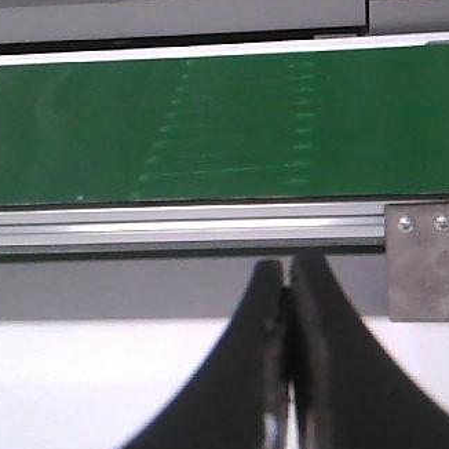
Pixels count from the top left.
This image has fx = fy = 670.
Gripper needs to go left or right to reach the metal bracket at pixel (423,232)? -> Right
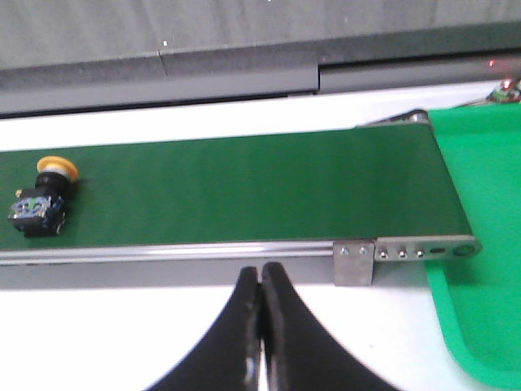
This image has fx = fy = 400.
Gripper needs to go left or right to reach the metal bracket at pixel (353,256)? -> Right
